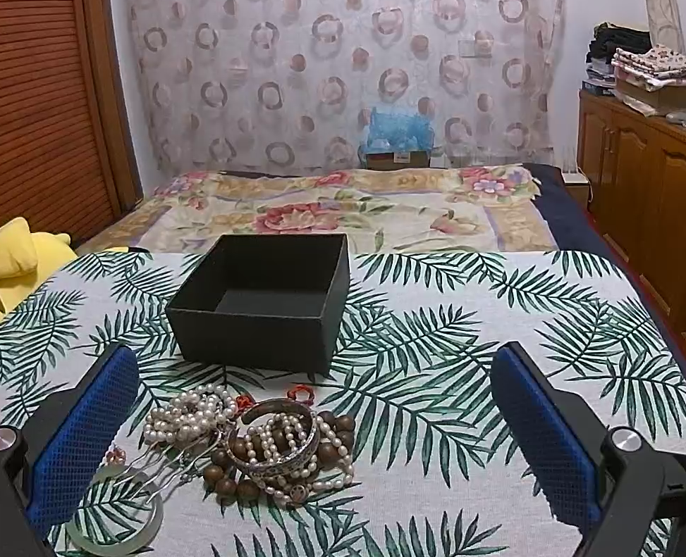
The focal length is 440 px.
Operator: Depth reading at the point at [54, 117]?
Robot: The point at [54, 117] sits about 1.05 m away.
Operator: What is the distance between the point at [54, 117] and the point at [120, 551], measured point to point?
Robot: Just about 1.30 m.
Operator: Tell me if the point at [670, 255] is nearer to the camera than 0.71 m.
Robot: no
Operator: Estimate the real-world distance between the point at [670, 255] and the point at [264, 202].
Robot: Just about 1.48 m.
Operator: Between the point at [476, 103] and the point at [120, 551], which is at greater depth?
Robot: The more distant is the point at [476, 103].
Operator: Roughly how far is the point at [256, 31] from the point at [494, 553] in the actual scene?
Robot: Around 2.28 m, point to point.
